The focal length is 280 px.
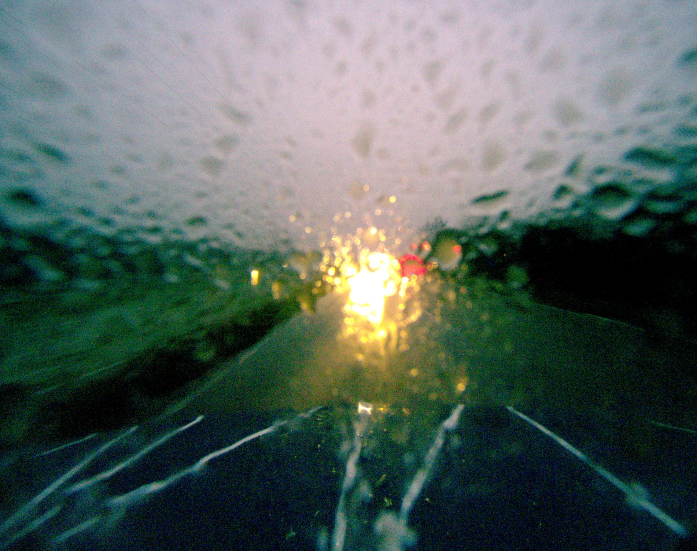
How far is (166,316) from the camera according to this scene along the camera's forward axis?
29749 millimetres

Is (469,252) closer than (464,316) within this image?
No

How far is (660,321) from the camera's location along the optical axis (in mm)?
6330

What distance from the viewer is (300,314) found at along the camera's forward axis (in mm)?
9969

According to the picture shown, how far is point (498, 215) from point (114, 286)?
80922mm

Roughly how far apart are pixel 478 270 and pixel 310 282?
53962mm

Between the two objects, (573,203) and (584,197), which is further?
(573,203)

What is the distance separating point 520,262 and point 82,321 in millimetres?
39228

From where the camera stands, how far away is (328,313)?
9.81 metres

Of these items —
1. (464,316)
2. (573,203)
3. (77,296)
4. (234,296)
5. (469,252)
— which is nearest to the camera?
(464,316)

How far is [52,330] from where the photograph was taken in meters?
25.5

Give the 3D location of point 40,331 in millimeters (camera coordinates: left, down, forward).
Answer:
(25074, 4547, 24991)

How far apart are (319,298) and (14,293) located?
74.3 meters

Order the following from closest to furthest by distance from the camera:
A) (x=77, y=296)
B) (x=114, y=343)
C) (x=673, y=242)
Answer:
1. (x=673, y=242)
2. (x=114, y=343)
3. (x=77, y=296)

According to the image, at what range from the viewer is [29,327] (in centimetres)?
2677

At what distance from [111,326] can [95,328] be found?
1.02 meters

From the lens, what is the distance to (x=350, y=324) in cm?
760

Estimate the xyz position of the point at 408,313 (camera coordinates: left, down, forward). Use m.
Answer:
(-2.01, 1.21, 8.97)

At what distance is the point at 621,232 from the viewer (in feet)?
35.1

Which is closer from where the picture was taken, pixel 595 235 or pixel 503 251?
pixel 595 235

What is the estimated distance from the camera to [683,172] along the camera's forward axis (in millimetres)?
8413

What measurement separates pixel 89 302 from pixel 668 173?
199 feet

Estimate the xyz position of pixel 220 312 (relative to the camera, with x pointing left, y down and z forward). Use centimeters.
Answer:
(1367, 393, 3161)
